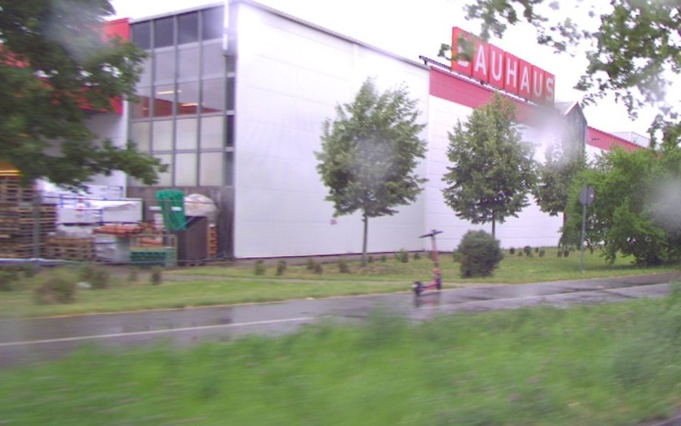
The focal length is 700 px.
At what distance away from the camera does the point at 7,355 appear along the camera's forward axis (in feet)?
24.1

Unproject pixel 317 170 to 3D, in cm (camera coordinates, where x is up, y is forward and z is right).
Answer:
(164, 2814, -83)

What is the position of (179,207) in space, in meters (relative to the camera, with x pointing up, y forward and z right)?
(0.15, 22.16, -4.82)

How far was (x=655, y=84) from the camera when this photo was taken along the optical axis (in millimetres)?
13735

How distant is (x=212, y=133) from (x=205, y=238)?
13.7 ft

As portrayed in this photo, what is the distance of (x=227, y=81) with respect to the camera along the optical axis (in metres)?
25.3

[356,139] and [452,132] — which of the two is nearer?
[356,139]

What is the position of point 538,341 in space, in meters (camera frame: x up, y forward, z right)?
(-1.35, 7.40, 2.17)

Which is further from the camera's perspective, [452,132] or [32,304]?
[452,132]

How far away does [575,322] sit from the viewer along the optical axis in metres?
9.06

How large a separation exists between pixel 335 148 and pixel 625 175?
36.3 ft

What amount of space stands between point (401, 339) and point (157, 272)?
1431 centimetres

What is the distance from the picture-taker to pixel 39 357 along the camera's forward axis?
23.6ft

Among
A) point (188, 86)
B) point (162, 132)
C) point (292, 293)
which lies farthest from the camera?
point (188, 86)

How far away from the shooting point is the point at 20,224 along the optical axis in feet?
72.3

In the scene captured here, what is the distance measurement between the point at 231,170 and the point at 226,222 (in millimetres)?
1756

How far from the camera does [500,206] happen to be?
30.4 m

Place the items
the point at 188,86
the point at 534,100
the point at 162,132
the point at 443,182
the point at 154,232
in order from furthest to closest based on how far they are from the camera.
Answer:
the point at 534,100 > the point at 443,182 > the point at 188,86 > the point at 162,132 > the point at 154,232

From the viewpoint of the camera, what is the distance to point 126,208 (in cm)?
2741

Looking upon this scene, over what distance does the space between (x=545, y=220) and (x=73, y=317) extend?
129 ft

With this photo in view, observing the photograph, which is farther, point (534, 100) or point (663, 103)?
point (534, 100)

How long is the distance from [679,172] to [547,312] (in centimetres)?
1931

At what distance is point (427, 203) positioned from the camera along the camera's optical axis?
112ft
